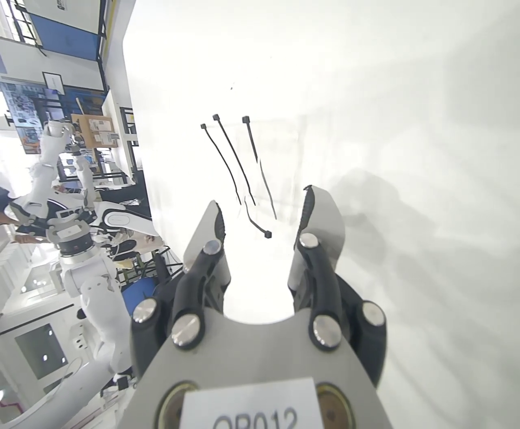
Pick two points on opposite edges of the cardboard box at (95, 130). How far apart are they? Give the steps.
True size: about 24.4 cm
Edges: (95, 115), (95, 147)
Size in pixels = 147 - 115 = 32 px
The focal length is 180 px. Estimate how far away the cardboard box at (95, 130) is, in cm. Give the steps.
Distance = focal length * true size / size in pixels = 180 * 24.4 / 32 = 137.2 cm
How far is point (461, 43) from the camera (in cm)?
8.3
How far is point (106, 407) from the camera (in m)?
4.041
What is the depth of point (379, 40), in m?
0.105
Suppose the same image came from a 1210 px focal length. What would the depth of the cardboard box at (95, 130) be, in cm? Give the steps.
Distance = focal length * true size / size in pixels = 1210 * 24.4 / 32 = 922.6 cm
